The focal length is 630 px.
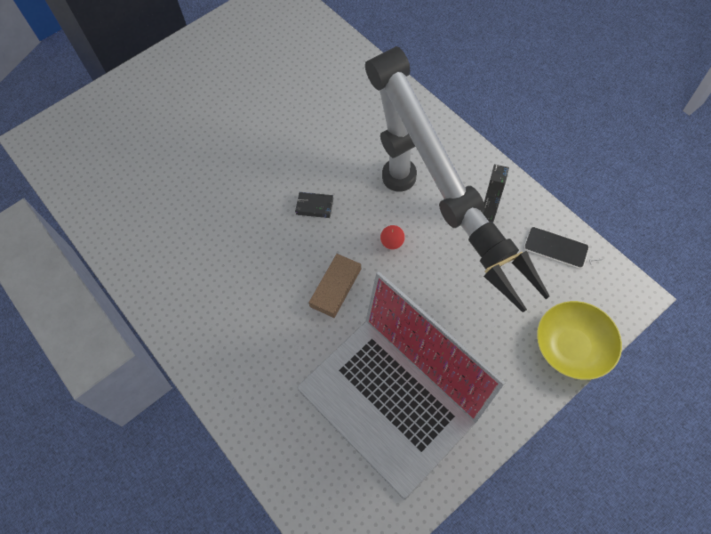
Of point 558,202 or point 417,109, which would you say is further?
point 558,202

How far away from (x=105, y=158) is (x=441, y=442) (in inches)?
47.35

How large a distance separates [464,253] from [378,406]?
0.45 meters

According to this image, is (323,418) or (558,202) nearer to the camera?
(323,418)

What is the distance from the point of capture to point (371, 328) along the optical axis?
1.51 meters

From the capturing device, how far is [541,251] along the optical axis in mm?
1583

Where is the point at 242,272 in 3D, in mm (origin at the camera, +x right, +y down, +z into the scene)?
(-289, 15, 1602)

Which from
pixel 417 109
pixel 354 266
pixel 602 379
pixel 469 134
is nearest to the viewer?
pixel 417 109

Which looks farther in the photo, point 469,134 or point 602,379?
point 602,379

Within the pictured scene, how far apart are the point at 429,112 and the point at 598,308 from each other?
2.387 ft

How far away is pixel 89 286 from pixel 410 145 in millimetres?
1217

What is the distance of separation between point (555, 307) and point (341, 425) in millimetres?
572

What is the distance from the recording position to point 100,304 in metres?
2.01

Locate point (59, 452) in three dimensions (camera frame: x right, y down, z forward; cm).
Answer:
(-101.7, 63.6, 215.0)

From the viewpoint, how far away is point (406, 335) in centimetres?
140.1

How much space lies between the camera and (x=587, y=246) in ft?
5.19

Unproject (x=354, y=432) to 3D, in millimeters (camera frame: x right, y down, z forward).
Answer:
(-3, 369, 1401)

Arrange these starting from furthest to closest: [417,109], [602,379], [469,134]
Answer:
[602,379]
[469,134]
[417,109]

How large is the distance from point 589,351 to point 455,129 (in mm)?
711

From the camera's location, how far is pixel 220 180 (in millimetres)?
1730

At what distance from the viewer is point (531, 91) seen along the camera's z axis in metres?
2.76

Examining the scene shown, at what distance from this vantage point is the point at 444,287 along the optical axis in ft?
5.12

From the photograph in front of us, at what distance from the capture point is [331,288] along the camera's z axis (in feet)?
5.04
